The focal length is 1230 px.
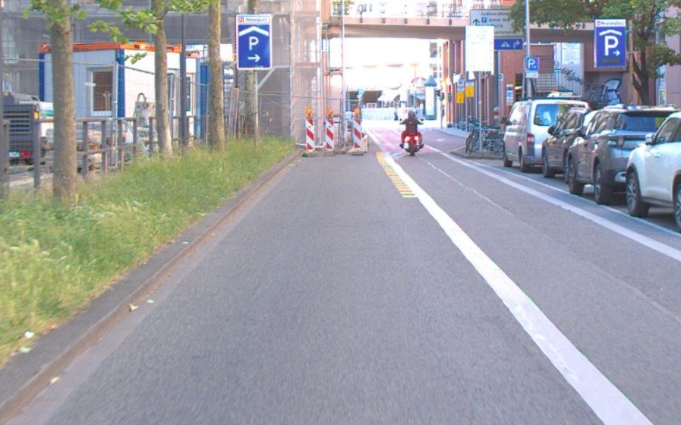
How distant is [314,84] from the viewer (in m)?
49.3

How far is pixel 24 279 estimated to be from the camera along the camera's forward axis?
28.0ft

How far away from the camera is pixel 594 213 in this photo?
19.2 m

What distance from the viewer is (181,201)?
51.0 ft

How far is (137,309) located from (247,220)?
802 centimetres

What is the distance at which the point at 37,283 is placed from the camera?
28.8 ft

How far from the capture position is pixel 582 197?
74.9ft

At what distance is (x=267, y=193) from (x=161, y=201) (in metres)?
8.43

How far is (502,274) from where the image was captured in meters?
12.0

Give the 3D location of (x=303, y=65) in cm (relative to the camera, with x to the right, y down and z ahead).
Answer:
(-150, -561, 4885)

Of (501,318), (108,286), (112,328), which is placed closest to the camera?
(112,328)

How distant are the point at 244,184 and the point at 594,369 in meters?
16.1

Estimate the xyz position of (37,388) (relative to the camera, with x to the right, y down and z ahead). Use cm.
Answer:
(-161, 89, 665)

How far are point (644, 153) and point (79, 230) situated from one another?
997 centimetres

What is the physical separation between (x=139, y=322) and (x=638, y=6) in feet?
111

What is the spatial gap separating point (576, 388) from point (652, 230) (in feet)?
32.7

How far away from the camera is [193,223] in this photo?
50.4 feet

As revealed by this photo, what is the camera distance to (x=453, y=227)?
16.7 metres

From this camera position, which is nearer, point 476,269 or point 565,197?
point 476,269

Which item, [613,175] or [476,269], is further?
[613,175]

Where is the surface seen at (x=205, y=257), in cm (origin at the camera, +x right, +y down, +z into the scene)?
(-144, 45, 1317)

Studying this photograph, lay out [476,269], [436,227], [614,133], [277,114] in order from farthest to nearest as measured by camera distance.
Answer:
[277,114] → [614,133] → [436,227] → [476,269]

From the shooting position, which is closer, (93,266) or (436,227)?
(93,266)
